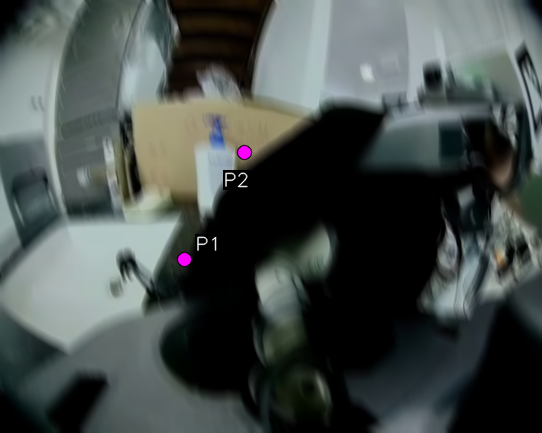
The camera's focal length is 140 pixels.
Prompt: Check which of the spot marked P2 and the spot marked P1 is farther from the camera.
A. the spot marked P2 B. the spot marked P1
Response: A. the spot marked P2

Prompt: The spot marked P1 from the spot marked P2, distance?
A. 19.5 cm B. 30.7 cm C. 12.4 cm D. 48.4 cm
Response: B. 30.7 cm

